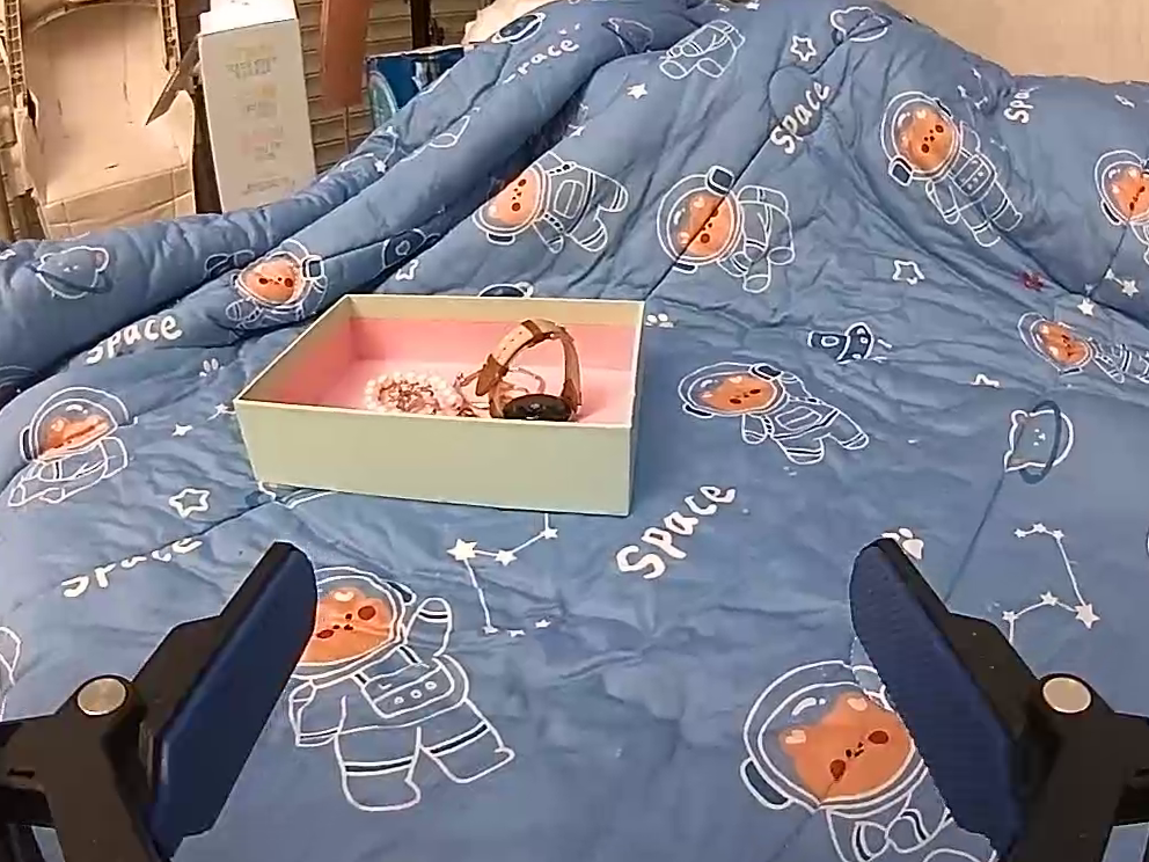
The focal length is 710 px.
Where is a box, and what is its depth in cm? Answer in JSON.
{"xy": [444, 438], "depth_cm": 31.8}
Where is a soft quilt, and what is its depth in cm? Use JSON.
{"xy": [930, 409], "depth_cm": 38.8}
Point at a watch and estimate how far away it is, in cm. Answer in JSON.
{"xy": [542, 374], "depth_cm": 45.2}
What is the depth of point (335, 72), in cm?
89.1
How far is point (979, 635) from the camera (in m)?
0.075
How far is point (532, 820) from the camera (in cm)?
17.9
